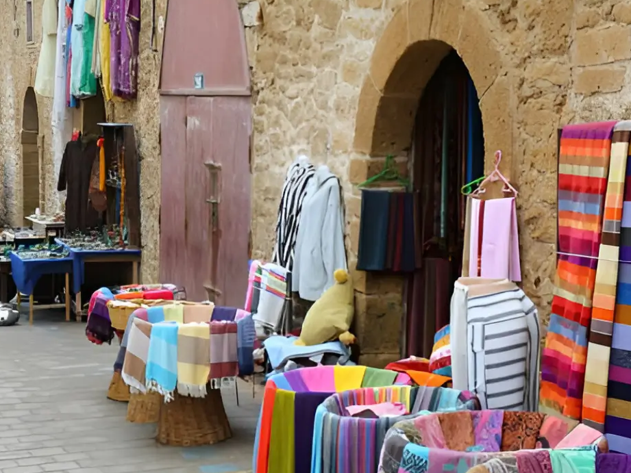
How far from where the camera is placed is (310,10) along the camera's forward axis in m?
6.99

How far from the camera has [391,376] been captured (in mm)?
4249

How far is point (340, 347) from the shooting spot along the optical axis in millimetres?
6010

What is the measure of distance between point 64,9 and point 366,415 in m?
10.8

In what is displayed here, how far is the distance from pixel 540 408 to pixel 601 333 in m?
0.50

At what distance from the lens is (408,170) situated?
6180 millimetres

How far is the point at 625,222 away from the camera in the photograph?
11.0 ft

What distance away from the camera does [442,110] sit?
5.94 m

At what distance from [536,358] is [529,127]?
1.08 meters

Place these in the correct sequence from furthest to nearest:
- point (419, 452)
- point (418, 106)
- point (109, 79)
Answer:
1. point (109, 79)
2. point (418, 106)
3. point (419, 452)

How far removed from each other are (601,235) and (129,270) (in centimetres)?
850

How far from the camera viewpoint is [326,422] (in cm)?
344

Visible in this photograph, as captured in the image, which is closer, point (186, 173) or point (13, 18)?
point (186, 173)

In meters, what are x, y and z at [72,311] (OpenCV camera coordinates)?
(-2.76, 0.86, 11.38)

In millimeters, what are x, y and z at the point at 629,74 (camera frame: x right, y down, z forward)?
(1249, -643, 3865)

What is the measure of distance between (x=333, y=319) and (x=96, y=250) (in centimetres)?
524

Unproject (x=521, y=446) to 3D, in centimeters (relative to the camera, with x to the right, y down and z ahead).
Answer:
(68, 70, 323)

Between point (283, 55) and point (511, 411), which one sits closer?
point (511, 411)

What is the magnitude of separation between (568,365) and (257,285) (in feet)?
12.7

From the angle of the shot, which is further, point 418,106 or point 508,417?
point 418,106

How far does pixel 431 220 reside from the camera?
6.04m

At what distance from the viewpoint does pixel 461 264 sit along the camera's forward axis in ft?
19.8

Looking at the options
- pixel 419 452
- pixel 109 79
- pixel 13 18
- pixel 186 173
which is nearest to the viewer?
pixel 419 452
